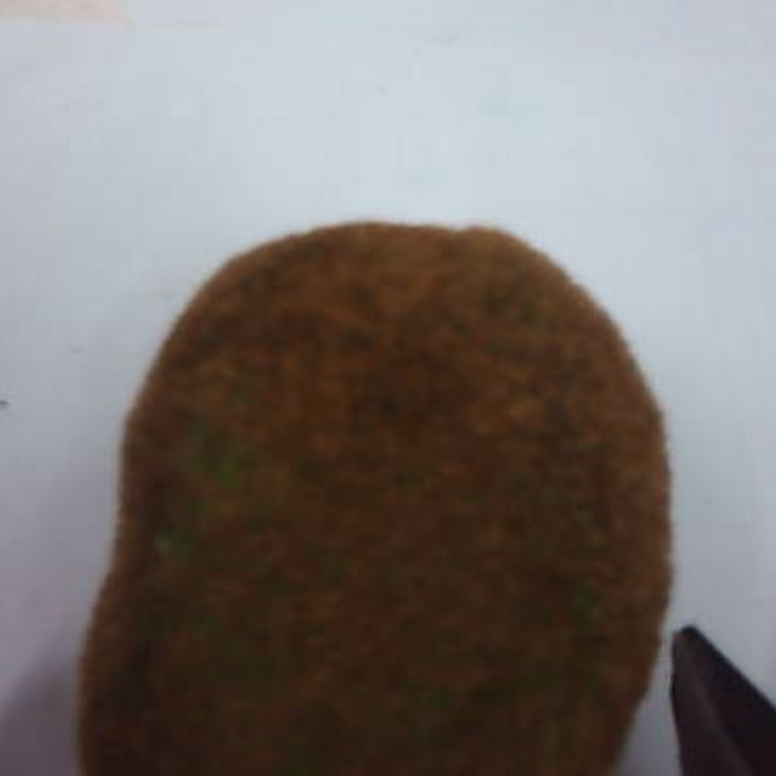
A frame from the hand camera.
Is the kiwi at a distance of less than 0.3 inches from the tips of the gripper fingers?
No.
